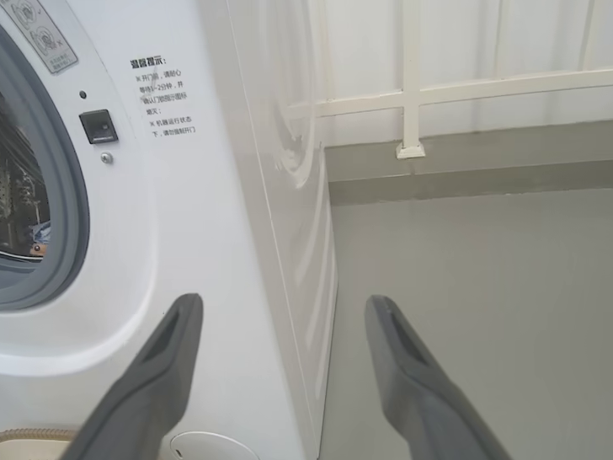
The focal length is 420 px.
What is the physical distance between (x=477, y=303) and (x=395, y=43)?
0.591 m

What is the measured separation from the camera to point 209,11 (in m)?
0.222

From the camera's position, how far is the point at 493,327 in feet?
2.136

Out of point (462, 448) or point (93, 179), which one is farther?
point (93, 179)

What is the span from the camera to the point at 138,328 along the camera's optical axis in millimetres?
340

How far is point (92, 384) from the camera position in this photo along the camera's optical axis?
39.7 cm

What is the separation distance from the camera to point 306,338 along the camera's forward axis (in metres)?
0.437

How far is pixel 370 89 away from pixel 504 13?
0.308 meters

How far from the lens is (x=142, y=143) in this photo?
0.249 meters

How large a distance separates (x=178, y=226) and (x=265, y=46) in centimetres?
15.8

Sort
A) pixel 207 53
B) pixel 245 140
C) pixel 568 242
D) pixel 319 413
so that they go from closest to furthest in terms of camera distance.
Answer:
pixel 207 53 < pixel 245 140 < pixel 319 413 < pixel 568 242

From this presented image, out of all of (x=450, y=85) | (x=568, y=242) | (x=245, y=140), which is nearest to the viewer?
(x=245, y=140)

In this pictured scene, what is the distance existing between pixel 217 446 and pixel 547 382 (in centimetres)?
43.0

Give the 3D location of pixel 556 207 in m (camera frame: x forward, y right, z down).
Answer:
(0.905, 0.521, -0.046)

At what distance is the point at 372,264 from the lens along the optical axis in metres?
0.826

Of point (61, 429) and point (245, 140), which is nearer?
point (245, 140)

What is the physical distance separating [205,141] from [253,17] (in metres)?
0.113

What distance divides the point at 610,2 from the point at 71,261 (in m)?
1.096

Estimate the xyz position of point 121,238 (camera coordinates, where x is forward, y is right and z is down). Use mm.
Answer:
(313, -146, 7)

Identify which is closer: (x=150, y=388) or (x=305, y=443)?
(x=150, y=388)

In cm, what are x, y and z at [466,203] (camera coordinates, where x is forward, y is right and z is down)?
(96.9, 35.8, -5.9)

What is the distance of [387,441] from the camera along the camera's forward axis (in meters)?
0.511

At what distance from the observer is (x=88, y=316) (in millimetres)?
370
